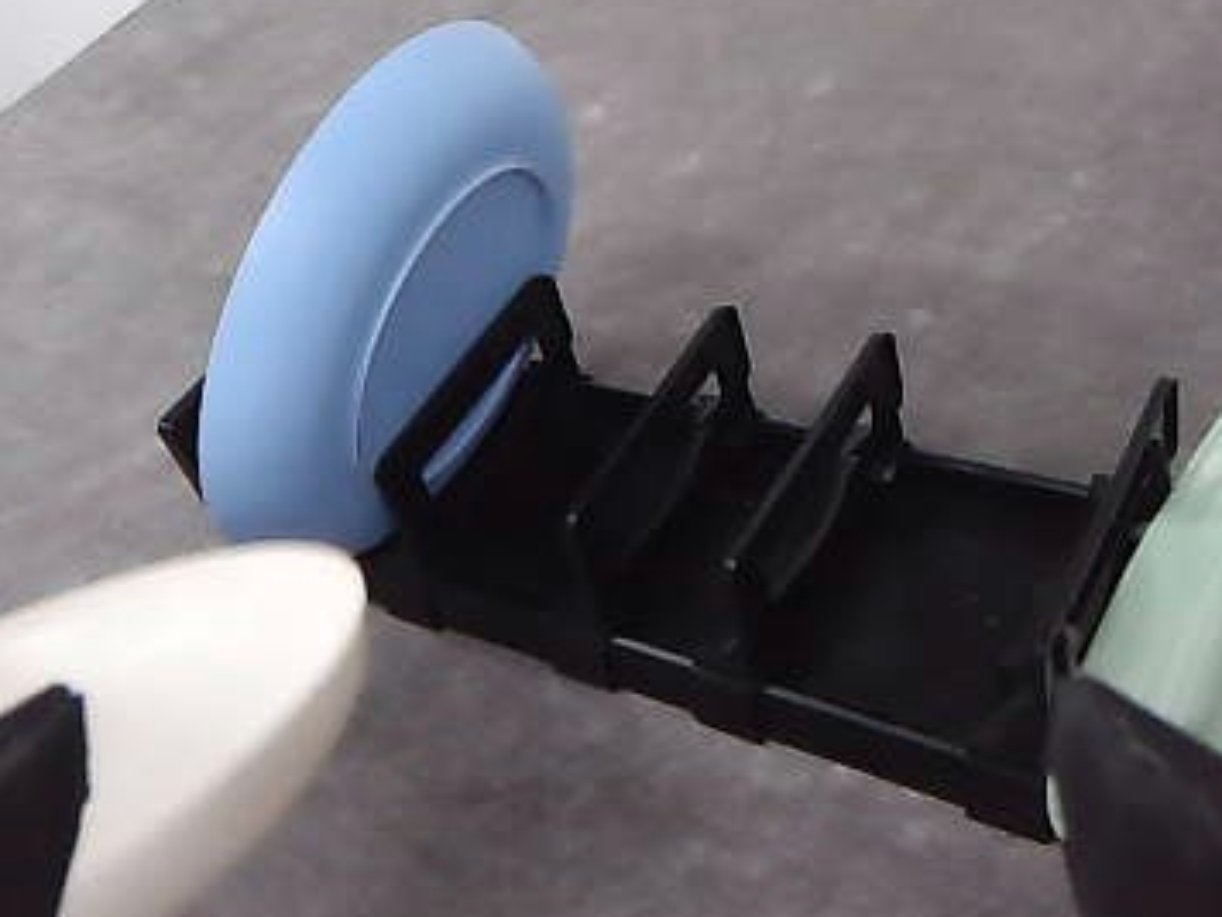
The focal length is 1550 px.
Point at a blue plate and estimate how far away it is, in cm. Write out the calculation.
Position in the image: (420, 207)
Opposite edges: (223, 530), (527, 52)
Size in pixels = sqrt((527 - 223)^2 + (530 - 52)^2) = 566 px
True size: about 18.3 cm
Depth = focal length * true size / size in pixels = 1550 * 18.3 / 566 = 50.1 cm
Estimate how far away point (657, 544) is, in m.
0.529
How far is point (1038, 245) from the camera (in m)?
0.612
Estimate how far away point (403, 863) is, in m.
0.481
